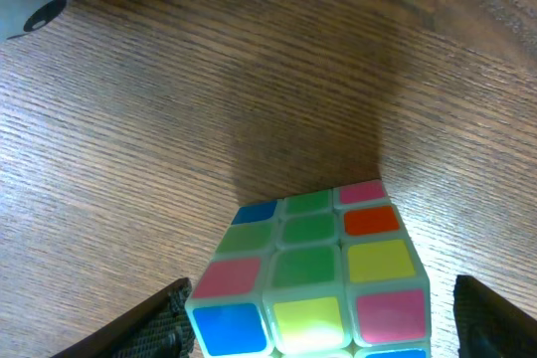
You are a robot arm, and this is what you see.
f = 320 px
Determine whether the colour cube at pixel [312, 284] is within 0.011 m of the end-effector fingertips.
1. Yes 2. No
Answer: 2
